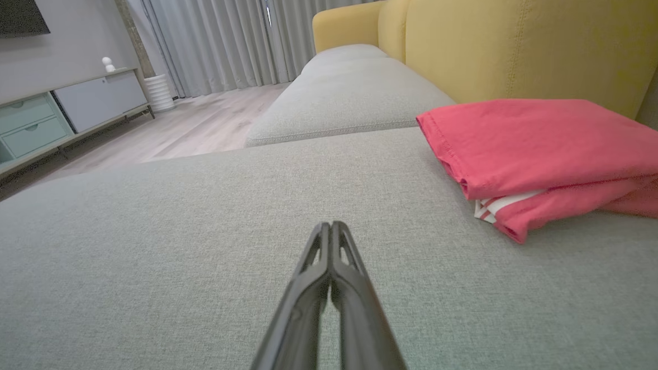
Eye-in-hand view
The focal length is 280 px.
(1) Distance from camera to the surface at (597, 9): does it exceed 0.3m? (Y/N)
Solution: Y.
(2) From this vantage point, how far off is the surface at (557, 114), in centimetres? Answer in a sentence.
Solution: Relative to the camera, the surface at (557, 114) sits at a depth of 25.9cm.
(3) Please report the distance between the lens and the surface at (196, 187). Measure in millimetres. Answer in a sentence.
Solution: The distance between the lens and the surface at (196, 187) is 345mm.
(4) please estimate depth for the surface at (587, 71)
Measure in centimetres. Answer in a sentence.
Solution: The camera is separated from the surface at (587, 71) by 50.5cm.
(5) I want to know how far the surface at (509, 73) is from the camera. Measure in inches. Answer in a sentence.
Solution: In camera coordinates, the surface at (509, 73) has a depth of 21.5in.
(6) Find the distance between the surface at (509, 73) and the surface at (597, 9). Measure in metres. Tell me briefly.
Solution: Straight-line distance, the surface at (509, 73) to the surface at (597, 9): 0.156m.
